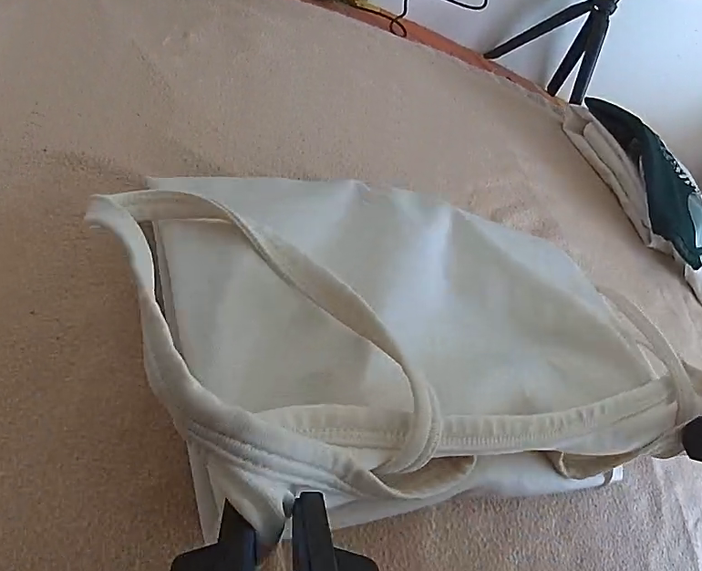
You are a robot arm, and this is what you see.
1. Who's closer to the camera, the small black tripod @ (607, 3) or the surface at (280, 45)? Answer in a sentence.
Pretty sure it's the surface at (280, 45).
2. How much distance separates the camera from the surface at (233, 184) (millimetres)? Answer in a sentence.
That's 212 mm.
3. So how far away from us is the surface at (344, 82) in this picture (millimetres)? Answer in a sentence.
The depth is 374 mm.
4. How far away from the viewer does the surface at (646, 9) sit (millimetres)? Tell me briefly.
Estimated at 653 mm.
